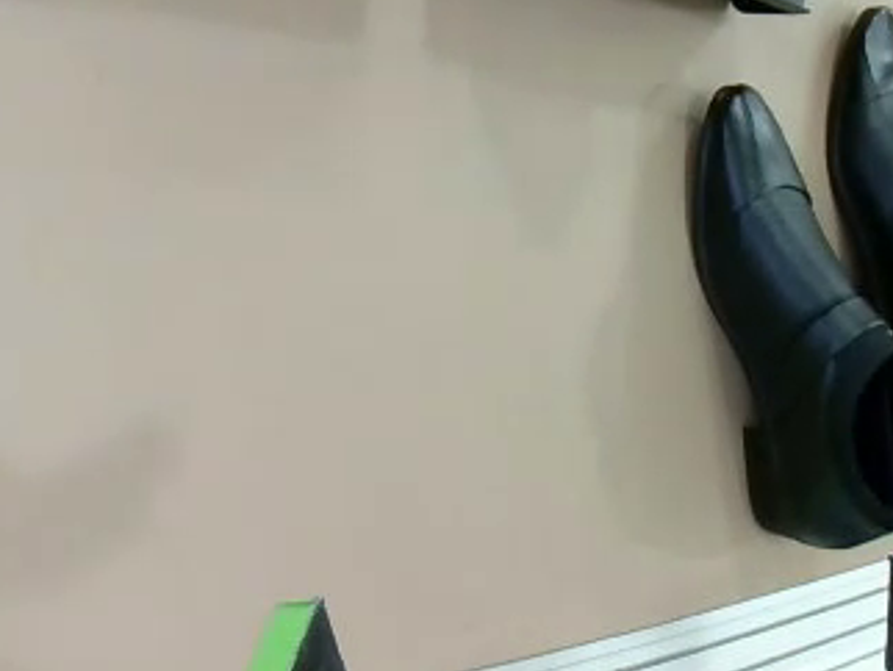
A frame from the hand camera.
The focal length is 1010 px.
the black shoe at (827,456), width Maybe 8.0 cm.
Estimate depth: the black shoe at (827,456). 52.9 cm, roughly.
